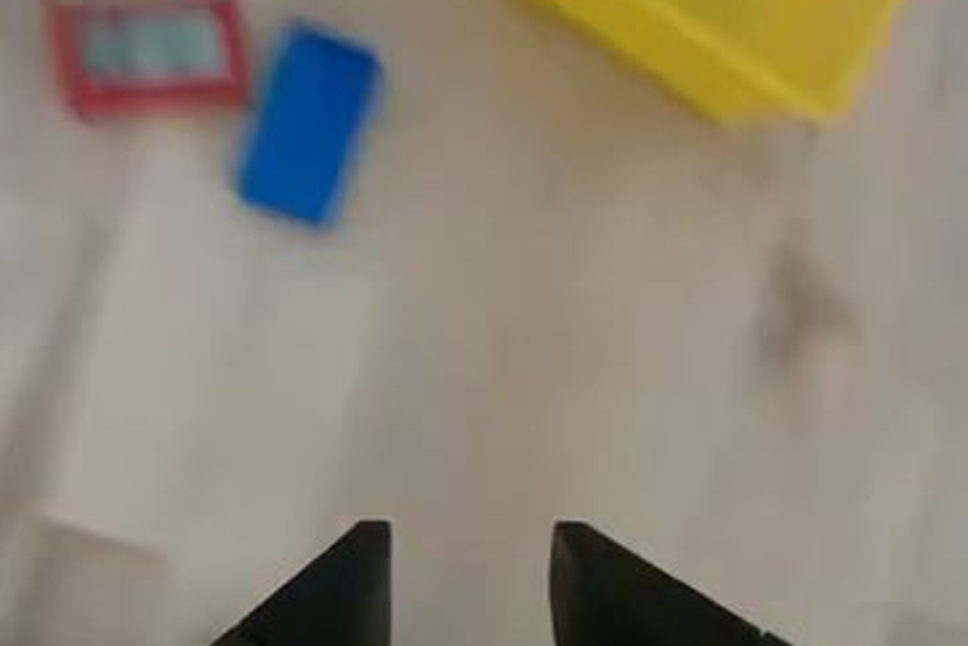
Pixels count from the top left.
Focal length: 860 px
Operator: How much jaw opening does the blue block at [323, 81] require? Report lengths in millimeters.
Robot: 33mm
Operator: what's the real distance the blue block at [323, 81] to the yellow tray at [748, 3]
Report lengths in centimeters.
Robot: 16.9cm
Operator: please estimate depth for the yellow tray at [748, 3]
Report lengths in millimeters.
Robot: 326mm
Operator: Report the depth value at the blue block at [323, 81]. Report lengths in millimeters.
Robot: 292mm
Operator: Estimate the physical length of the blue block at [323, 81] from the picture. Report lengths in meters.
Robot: 0.062m
